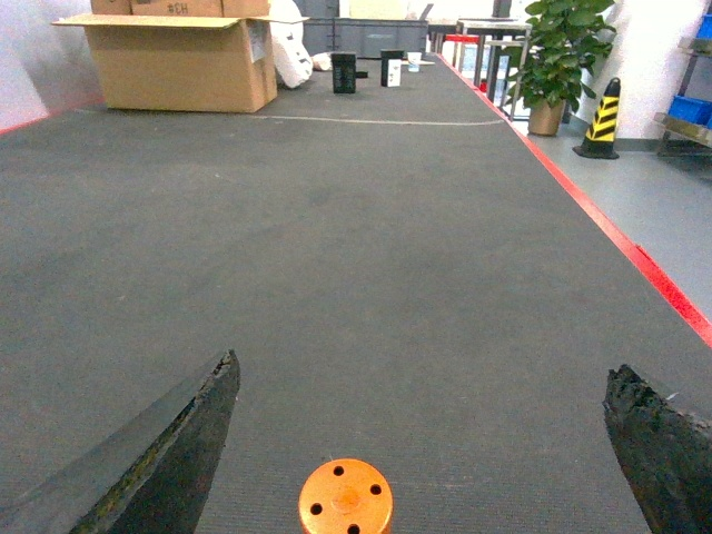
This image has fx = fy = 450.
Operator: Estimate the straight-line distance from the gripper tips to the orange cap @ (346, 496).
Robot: approx. 0.148m
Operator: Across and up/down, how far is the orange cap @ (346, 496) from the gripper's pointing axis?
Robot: left: 0.017m; down: 0.135m
